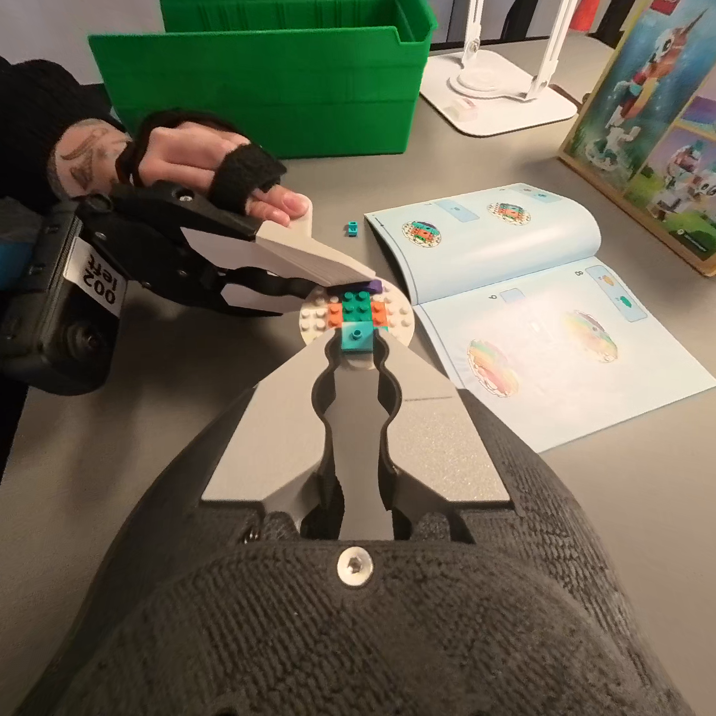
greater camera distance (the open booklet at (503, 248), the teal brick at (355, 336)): open booklet
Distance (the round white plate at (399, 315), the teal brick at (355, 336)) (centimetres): 3
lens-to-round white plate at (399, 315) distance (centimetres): 17
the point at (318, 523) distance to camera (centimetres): 16
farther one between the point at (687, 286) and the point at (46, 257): point at (687, 286)
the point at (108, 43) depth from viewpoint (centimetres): 24
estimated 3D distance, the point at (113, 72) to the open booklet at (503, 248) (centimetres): 36
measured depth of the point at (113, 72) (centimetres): 25
